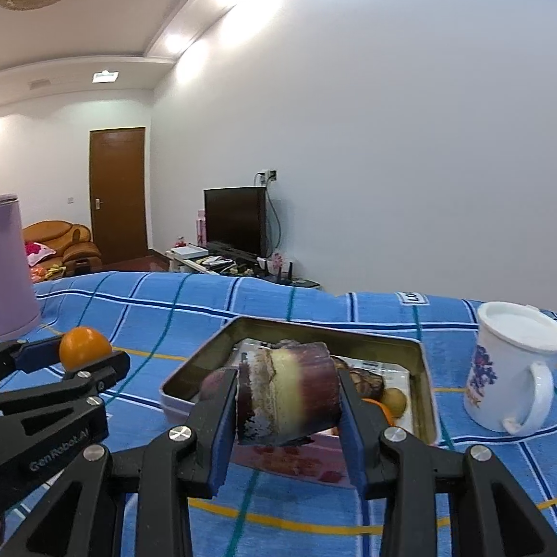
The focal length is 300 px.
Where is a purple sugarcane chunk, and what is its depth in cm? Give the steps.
Location: (287, 393)
Endpoints: (238, 393), (339, 393)
Size in pixels = 339 - 238 = 101 px
True size ≈ 3.5 cm
Distance from the camera = focal length × true size / size in pixels = 300 × 3.5 / 101 = 10.4 cm
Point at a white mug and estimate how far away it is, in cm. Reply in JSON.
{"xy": [510, 363], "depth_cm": 18.1}
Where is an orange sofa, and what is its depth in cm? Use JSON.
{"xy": [62, 245], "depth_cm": 281.8}
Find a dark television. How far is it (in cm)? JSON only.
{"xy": [235, 221], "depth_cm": 195.3}
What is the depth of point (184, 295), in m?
0.373
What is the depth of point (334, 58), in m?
1.185
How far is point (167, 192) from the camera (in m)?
3.263
